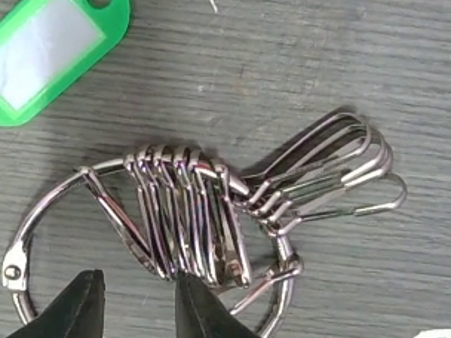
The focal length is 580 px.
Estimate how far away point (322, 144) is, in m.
0.153
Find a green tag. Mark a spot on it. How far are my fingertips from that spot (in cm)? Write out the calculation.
Where the fingertips would meet: at (137, 285), depth ≈ 14.9 cm
Green tag: at (57, 31), depth ≈ 13.9 cm
Forward = object depth − fingertip depth = 13.9 − 14.9 = -1.0 cm
Right of the fingertips ≈ -1.9 cm
Down from the fingertips ≈ -6.2 cm
Distance = √(forward² + right² + down²) = √((-1.0)² + (-1.9)² + (-6.2)²) = 6.6 cm
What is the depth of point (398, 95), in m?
0.148
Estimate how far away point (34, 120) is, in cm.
15.2
